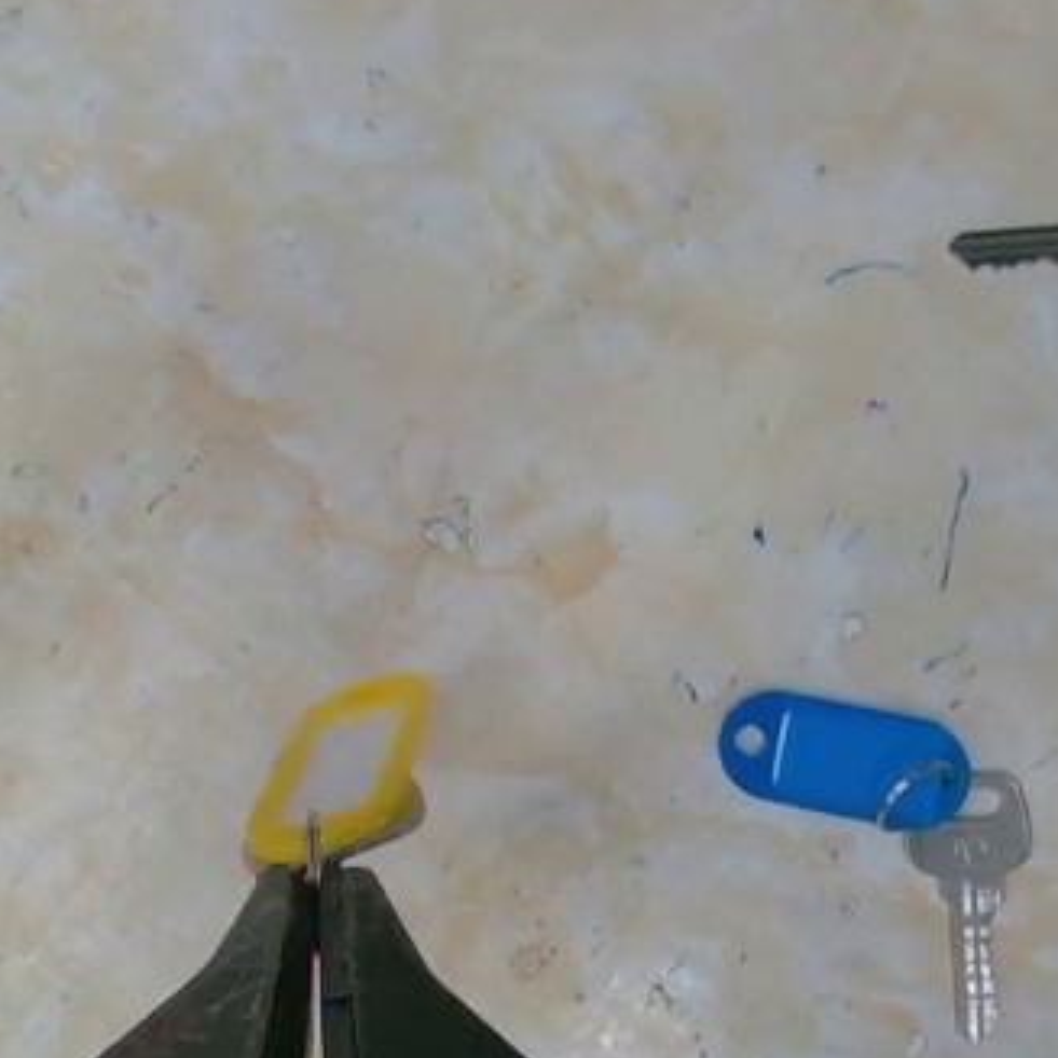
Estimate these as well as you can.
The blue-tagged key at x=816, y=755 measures 21 mm across.
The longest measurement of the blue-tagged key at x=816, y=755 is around 48 mm.
